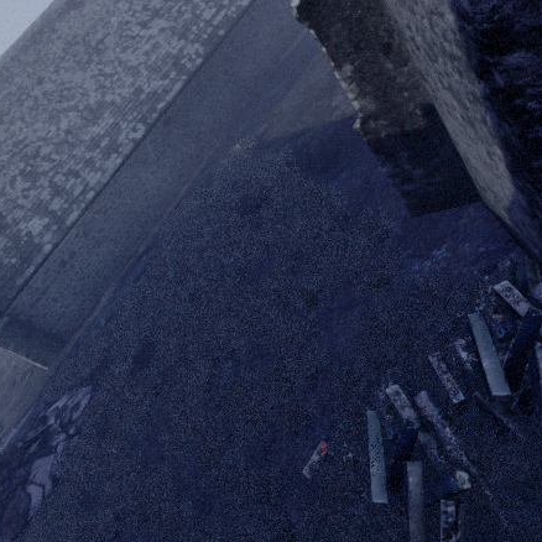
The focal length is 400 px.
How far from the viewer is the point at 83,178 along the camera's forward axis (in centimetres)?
1951

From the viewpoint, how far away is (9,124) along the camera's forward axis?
2104cm

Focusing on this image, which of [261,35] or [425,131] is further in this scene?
[261,35]

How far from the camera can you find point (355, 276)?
7.55 metres

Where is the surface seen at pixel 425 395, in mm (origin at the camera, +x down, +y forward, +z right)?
(1593, 4756, 1968)

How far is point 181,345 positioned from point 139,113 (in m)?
14.5

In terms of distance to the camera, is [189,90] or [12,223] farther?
[189,90]

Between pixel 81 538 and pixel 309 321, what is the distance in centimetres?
687

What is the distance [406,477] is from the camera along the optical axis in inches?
166

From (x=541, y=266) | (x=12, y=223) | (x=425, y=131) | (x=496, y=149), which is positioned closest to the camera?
(x=496, y=149)

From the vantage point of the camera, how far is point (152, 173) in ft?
67.5

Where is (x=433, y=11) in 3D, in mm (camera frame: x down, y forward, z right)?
(-2130, 3474, 1370)

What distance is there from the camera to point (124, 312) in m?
14.7

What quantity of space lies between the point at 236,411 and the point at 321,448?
2116 millimetres

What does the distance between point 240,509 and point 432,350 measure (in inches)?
153

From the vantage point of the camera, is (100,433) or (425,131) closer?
(425,131)

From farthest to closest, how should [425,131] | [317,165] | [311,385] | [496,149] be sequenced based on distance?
[317,165] → [311,385] → [425,131] → [496,149]

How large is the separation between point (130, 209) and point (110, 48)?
847 centimetres

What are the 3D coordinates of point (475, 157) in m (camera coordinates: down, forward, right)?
(-1.45, 5.18, 2.69)

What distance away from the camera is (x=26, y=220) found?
19.1 m

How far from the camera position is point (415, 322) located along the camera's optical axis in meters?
5.81

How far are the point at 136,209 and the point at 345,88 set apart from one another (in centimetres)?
1593

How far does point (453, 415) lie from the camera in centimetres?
471
